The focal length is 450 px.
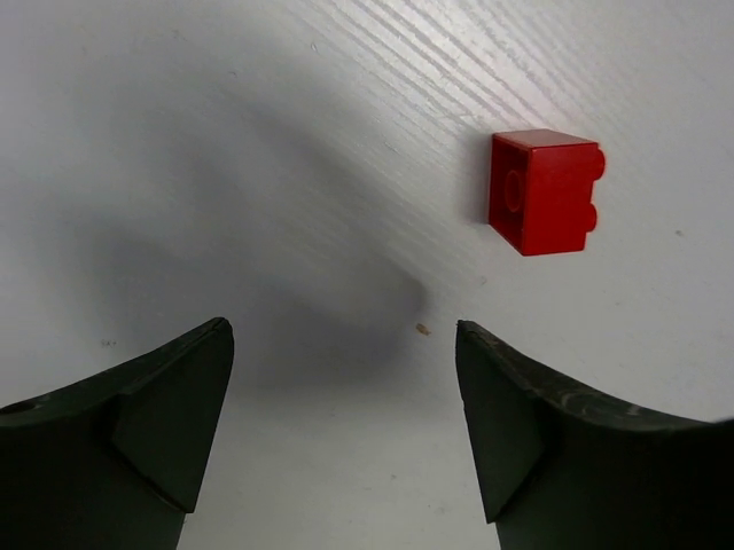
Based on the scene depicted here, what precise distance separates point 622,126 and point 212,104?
0.435 feet

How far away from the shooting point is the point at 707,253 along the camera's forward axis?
169 mm

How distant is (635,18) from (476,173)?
0.210 feet

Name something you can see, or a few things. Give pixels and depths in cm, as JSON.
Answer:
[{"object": "lone red brick", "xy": [541, 190], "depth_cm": 12.4}]

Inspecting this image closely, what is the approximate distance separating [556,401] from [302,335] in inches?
4.33

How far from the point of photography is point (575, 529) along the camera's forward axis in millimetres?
70

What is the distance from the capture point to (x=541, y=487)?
0.08 meters

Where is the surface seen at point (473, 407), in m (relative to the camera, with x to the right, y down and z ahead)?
(0.032, 0.035, 0.124)

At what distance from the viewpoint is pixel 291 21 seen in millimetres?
130

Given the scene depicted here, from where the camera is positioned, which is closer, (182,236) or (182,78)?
(182,78)

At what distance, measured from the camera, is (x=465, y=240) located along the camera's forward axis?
16.1 cm

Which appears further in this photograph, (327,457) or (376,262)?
(327,457)

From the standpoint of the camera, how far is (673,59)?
14.0cm

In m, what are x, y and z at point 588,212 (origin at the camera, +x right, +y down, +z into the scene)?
(0.067, -0.019, 0.129)

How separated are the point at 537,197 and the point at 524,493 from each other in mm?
77

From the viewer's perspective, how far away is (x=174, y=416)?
0.10m

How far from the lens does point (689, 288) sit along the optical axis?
0.17 meters

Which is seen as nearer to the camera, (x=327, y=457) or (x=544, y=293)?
(x=544, y=293)
